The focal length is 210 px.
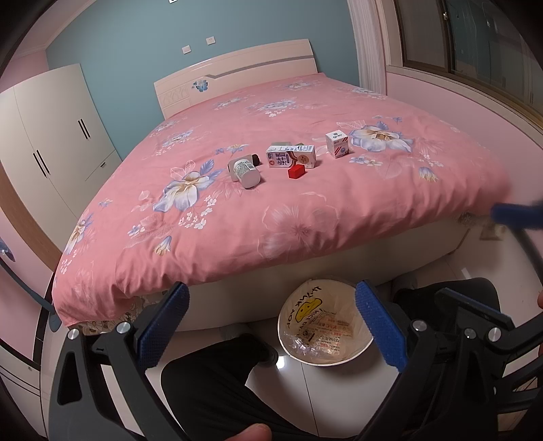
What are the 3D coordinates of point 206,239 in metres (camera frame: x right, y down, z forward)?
(-0.126, 0.027, 0.377)

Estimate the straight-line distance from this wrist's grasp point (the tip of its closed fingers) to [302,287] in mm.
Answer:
455

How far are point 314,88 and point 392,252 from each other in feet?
4.21

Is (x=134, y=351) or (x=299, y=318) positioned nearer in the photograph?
(x=134, y=351)

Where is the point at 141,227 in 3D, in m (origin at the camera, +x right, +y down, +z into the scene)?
(-0.349, 0.005, 0.470)

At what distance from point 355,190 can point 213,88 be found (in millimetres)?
2156

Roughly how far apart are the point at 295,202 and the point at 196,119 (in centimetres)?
130.0

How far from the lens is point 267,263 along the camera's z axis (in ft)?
1.21

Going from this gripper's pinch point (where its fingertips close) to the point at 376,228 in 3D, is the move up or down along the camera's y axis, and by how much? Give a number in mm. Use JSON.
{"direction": "up", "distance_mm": 28}

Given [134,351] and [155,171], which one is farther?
[155,171]

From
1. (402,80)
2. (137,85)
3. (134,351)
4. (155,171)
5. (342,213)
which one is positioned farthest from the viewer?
(137,85)

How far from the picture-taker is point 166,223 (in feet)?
1.57

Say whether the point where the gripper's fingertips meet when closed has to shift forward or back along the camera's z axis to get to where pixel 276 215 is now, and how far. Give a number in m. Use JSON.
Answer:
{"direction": "forward", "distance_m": 0.237}

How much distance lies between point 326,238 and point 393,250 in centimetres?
35.4

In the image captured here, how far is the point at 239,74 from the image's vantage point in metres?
1.75

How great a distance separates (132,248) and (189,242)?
0.16m

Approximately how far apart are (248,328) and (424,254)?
0.75m

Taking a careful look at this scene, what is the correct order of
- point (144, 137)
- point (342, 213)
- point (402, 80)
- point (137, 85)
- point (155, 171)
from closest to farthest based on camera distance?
point (342, 213)
point (155, 171)
point (402, 80)
point (137, 85)
point (144, 137)

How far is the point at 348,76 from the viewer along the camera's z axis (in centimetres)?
186.7

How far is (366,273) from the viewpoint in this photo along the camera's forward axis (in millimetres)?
637

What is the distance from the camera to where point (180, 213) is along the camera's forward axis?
486 mm

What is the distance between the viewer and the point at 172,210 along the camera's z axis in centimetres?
50.3

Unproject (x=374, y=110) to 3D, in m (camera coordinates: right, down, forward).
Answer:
(0.436, -0.497, 0.722)

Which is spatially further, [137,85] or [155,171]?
[137,85]

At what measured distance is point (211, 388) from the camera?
0.863 ft

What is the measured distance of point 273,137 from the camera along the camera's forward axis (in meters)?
0.67

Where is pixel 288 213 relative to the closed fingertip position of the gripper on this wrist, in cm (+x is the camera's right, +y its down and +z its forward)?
(2.7, -5.6, 23.6)
